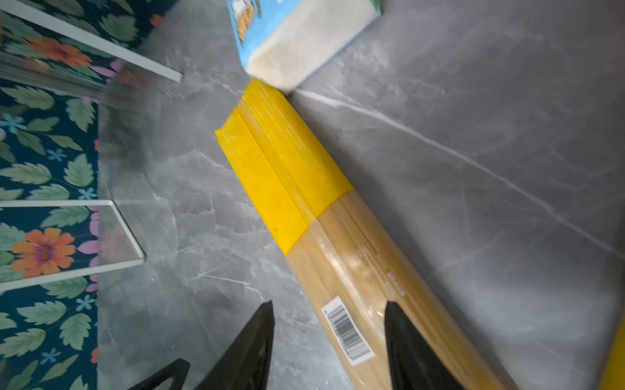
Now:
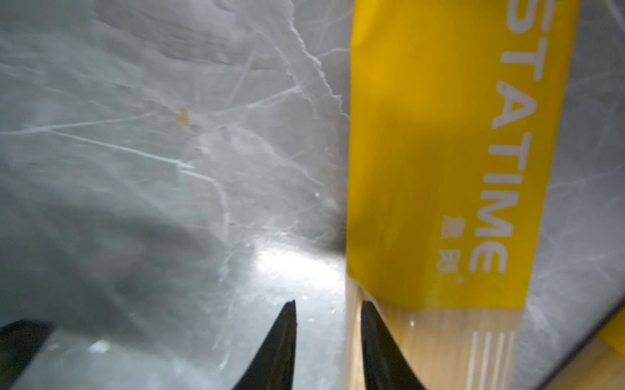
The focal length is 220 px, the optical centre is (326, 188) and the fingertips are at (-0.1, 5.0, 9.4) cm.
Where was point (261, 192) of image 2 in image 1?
[276, 294]
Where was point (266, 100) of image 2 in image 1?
[271, 243]
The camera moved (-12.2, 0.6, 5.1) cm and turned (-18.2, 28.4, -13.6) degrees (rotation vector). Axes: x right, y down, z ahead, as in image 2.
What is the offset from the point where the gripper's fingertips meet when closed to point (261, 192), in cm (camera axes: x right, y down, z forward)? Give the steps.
Same point in image 1: (276, 294)
Lens distortion: small
Without the rotation = (276, 294) rotated by (18.2, -28.4, 13.6) degrees = (125, 203)
Shift in x = 125 - 261 = -136 px
Pixels from centre = 125 - 326 = -201 px
Depth = (focal length × move right - pixels from centre × move ahead) / shift = (220 × (-12.2) - (-201) × 5.1) / (-136) = (-2684 - (-1025.1)) / (-136) = -1658.9 / (-136) = 12.2 cm
Right of the camera = (x - centre x) × depth / focal length = (261 - 326) × 12.2 / 220 = -3.6 cm
Down from the camera = (y - centre y) × depth / focal length = (192 - 188) × 12.2 / 220 = 0.2 cm
Offset = (right, down, depth) - fingertips = (-3.6, 0.2, 12.2) - (-0.1, 5.0, 9.4) = (-3.5, -4.8, 2.8) cm
Would closing now pinch that exact spot? no
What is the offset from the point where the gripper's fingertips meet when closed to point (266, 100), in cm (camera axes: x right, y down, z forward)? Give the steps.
Same point in image 1: (271, 243)
Lens distortion: small
Without the rotation = (271, 243) rotated by (18.2, -28.4, 13.6) degrees = (121, 142)
Shift in x = 121 - 266 = -145 px
Pixels from centre = 121 - 326 = -205 px
Depth = (focal length × move right - pixels from centre × move ahead) / shift = (220 × (-12.2) - (-205) × 5.1) / (-145) = (-2684 - (-1045.5)) / (-145) = -1638.5 / (-145) = 11.3 cm
Right of the camera ≈ -3.1 cm
Down from the camera ≈ -4.2 cm
Offset = (right, down, depth) - fingertips = (-3.1, -4.2, 11.3) - (-0.1, 5.0, 9.4) = (-3.0, -9.2, 1.9) cm
Would closing now pinch that exact spot? no
